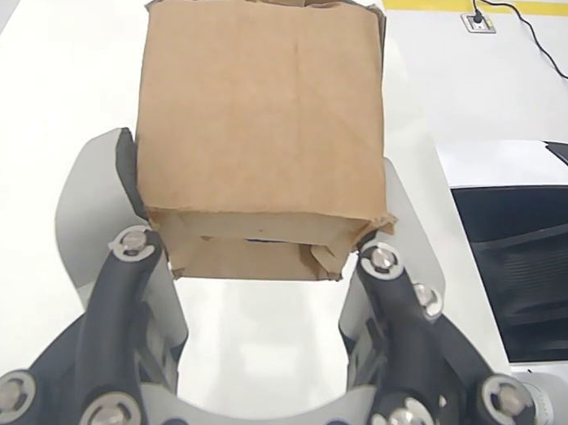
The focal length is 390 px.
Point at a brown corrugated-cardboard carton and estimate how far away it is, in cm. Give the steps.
Pixel: (259, 103)
Opposite edges: (138, 119), (382, 119)
Span in the image = 382 − 138 = 244 px
Actual span ≈ 7.2 cm
Depth = focal length × actual span ÷ span in the image = 390 × 7.2 ÷ 244 = 11.5 cm
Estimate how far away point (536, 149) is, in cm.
80.6
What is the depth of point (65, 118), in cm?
47.6
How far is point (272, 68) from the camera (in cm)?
11.8
